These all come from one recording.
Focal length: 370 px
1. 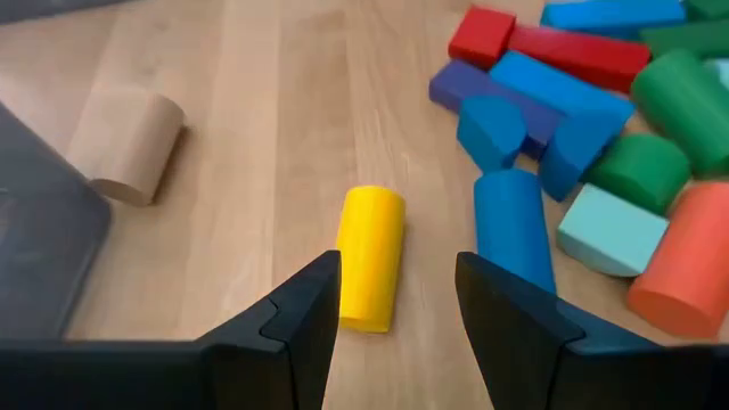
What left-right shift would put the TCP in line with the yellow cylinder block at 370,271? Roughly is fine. Maybe 0.01 m left.
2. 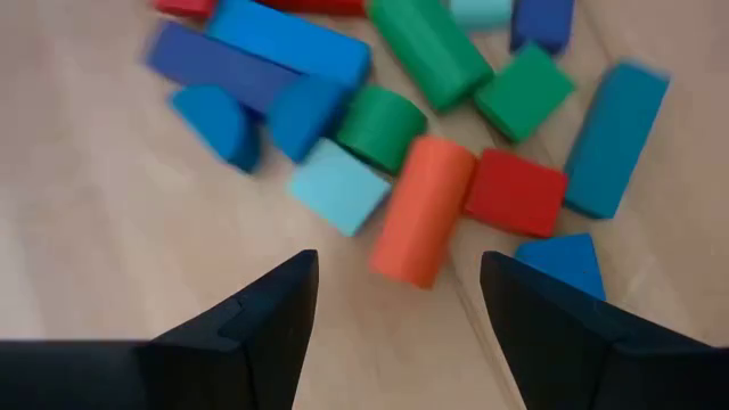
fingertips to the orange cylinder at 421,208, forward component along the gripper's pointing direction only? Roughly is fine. About 0.04 m, forward only.
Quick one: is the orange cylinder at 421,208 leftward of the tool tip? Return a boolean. false
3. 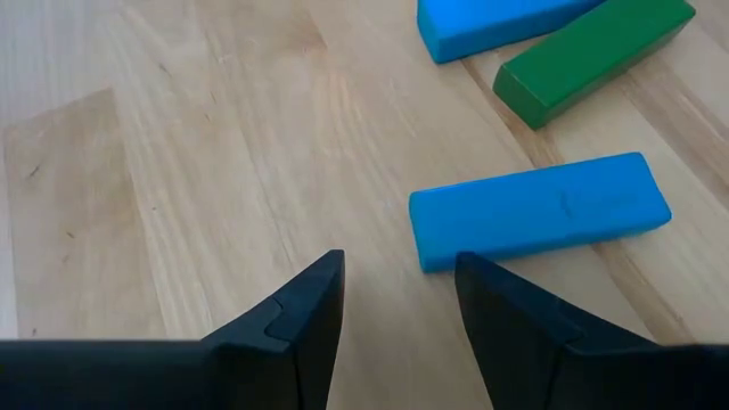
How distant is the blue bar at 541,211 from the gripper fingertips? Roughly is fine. It's 0.05 m.
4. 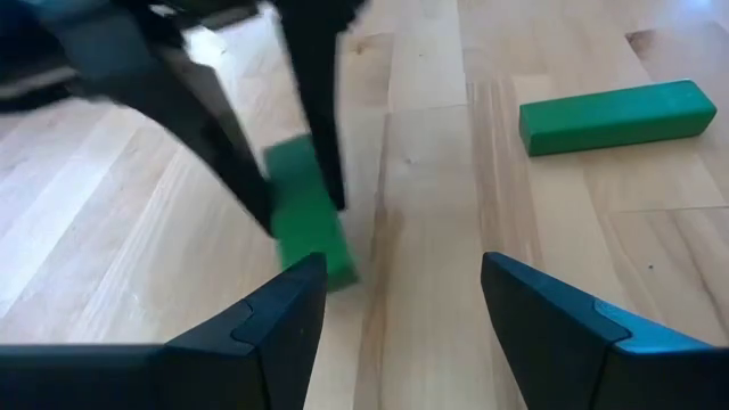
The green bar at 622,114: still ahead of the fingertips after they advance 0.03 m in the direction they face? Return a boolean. true
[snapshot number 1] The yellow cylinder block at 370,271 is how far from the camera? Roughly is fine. Its depth is about 0.16 m.
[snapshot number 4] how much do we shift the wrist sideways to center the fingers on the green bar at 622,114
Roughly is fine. 0.10 m right, approximately.
